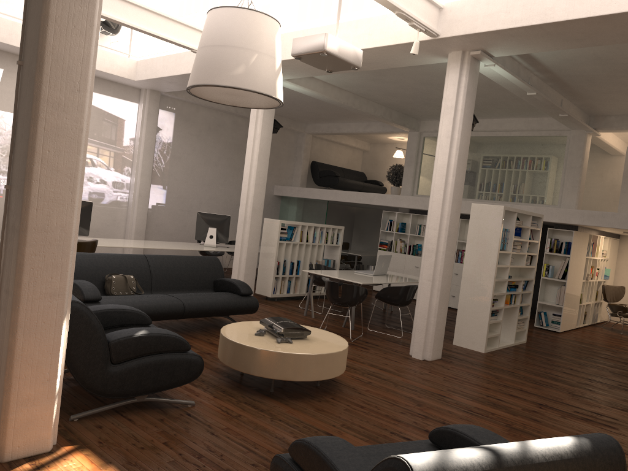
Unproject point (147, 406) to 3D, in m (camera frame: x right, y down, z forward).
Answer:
(-1.69, 1.74, 5.53)

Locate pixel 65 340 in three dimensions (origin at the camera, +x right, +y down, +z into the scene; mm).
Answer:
(-2032, 854, 4444)

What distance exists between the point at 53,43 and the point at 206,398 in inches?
150

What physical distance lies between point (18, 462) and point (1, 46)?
1099 cm

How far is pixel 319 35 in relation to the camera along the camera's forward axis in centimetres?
626

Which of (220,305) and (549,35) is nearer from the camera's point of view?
(549,35)

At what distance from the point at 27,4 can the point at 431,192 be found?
640cm

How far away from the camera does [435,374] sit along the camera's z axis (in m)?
8.07

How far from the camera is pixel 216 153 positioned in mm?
17315

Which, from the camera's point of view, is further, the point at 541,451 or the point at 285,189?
the point at 285,189

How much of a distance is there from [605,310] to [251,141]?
11.5 meters

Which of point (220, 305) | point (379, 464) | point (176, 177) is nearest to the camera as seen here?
point (379, 464)

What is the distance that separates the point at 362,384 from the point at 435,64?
6.60 meters

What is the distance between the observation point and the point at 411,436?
557 centimetres

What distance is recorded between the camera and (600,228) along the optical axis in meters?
13.1

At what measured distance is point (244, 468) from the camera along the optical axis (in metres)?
4.47

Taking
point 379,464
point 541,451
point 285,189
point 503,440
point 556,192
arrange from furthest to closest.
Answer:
point 285,189, point 556,192, point 503,440, point 541,451, point 379,464

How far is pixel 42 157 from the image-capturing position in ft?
13.2

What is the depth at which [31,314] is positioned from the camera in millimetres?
4115

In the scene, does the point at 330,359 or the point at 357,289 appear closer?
the point at 330,359

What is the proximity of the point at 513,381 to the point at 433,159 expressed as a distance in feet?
30.6

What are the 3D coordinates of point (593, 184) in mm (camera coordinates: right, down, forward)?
(8644, -1566, 16829)

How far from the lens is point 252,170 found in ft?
39.1
